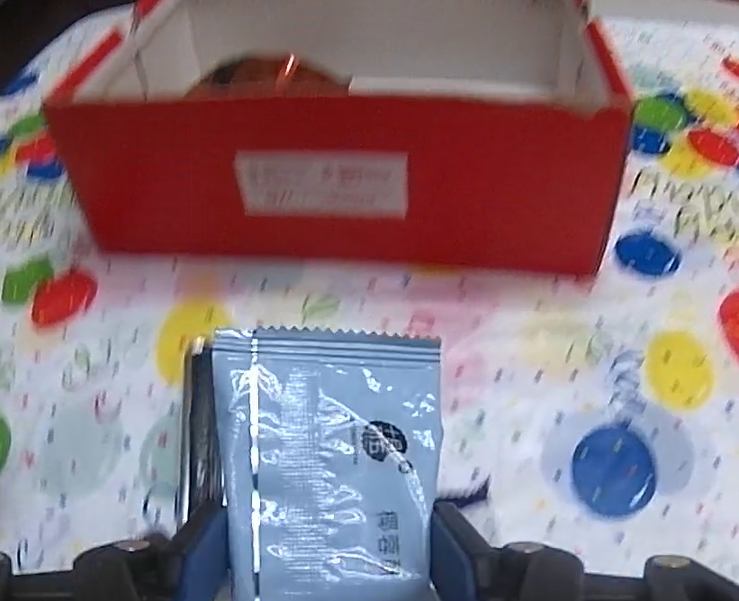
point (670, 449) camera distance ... 10.6 inches.
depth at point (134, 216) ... 13.7 inches.
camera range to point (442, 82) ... 19.1 inches.
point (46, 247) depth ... 15.3 inches.
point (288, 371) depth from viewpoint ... 6.1 inches.
